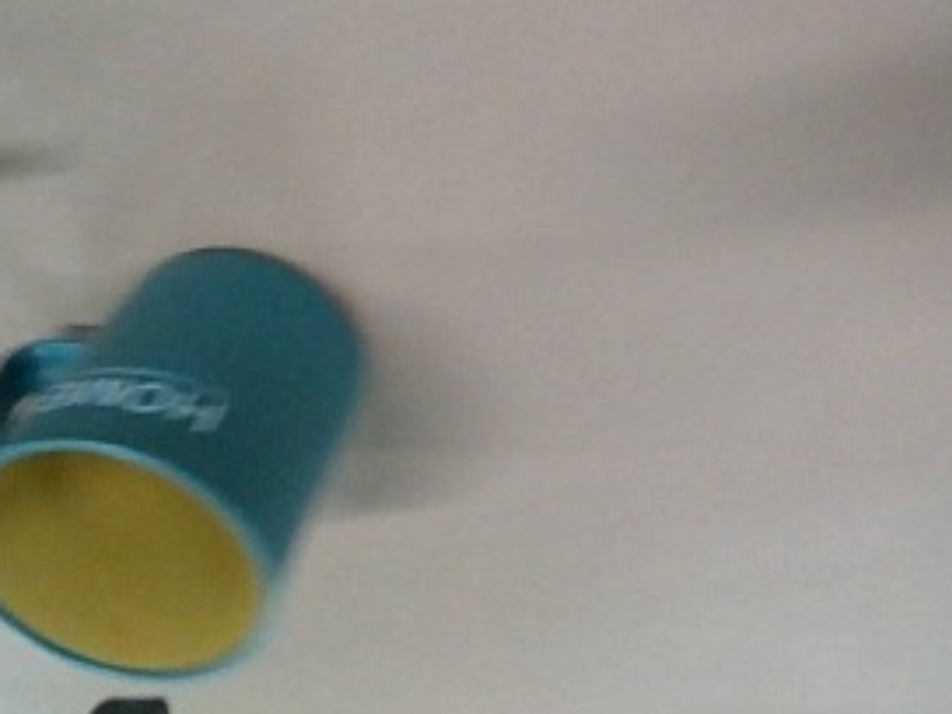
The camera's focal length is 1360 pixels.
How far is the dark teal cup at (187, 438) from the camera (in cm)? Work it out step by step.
Real size: about 11.8 cm
Endpoints: (13, 626), (326, 290)
Apparent size = sqrt((326 - 13)^2 + (626 - 290)^2) = 459 px
Depth = focal length * real size / apparent size = 1360 * 11.8 / 459 = 35.0 cm
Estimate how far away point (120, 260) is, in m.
0.395
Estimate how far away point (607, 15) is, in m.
0.344
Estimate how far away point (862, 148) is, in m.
0.356
